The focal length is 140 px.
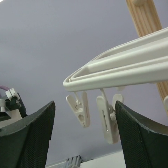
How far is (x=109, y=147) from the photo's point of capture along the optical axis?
77.5cm

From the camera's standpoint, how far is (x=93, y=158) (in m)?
0.758

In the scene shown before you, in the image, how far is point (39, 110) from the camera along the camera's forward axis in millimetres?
116

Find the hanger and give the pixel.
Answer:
(143, 66)

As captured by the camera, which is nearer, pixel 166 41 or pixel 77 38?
pixel 166 41

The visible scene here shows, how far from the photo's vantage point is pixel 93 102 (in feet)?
2.385

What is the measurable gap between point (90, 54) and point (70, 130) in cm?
44.7

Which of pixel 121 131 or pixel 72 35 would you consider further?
pixel 72 35

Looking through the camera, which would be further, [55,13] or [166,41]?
[55,13]

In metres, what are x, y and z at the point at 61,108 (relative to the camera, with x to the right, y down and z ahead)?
(-0.125, 0.135, 0.764)

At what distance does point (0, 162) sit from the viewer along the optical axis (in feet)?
0.195

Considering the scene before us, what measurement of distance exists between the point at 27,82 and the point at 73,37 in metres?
0.347

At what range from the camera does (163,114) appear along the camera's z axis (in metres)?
0.685

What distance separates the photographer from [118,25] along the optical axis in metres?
0.621

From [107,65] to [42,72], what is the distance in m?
0.602

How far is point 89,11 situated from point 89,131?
2.034 feet

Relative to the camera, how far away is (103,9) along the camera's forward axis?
2.015ft

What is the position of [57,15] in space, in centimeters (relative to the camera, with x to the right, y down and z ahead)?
(-12.4, -32.8, 65.1)
